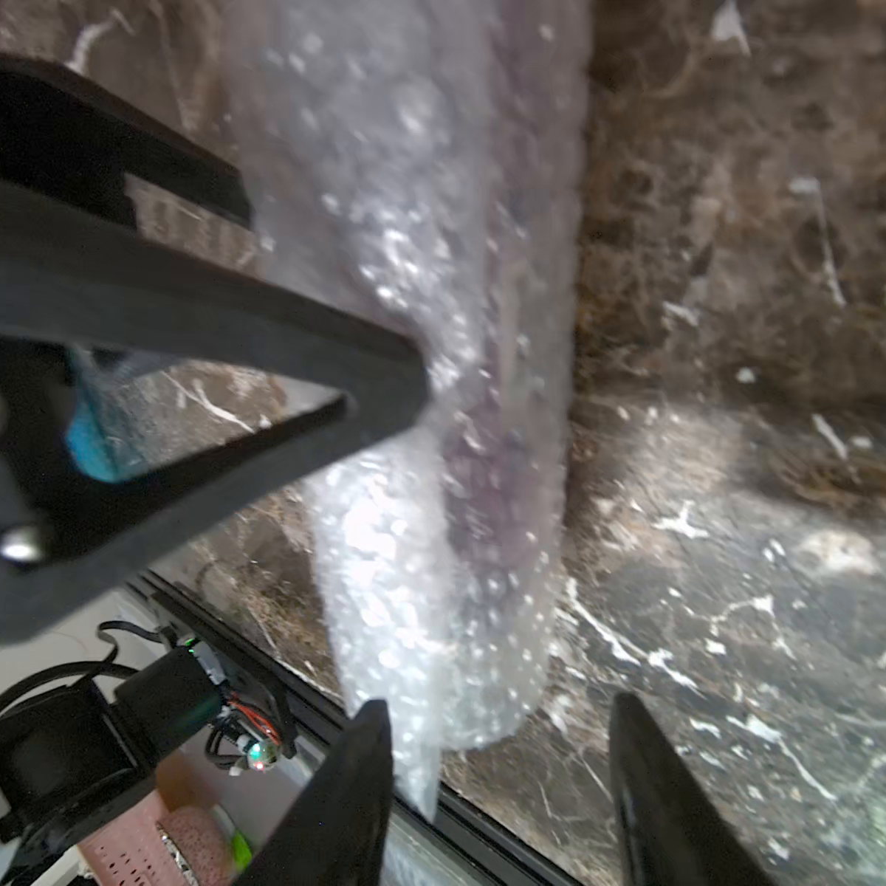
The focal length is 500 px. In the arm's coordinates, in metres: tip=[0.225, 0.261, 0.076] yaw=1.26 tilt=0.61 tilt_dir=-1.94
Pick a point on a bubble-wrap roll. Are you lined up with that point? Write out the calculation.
Bubble-wrap roll: at (483, 461)
Going straight down, the gripper lands at: (635, 542)
Error right in the image ≈ -0.021 m
Error up in the image ≈ 0.037 m
Image right, in the arm's axes = (cos(yaw), sin(yaw)) = (cos(1.26), sin(1.26)) = (0.306, 0.952)
Image up, in the arm's axes = (-sin(yaw), cos(yaw)) = (-0.952, 0.306)
Move = error right × image right + error up × image up = -0.021 × (0.306, 0.952) + 0.037 × (-0.952, 0.306) = (-0.042, -0.009) m
Target = tip + move = (0.225, 0.261) + (-0.042, -0.009) = (0.183, 0.252) m
Distance to move = √((-0.042)² + (-0.009)²) = 0.043 m
Lined up (within 0.02 m)? 0.043 ≥ 0.02, so no
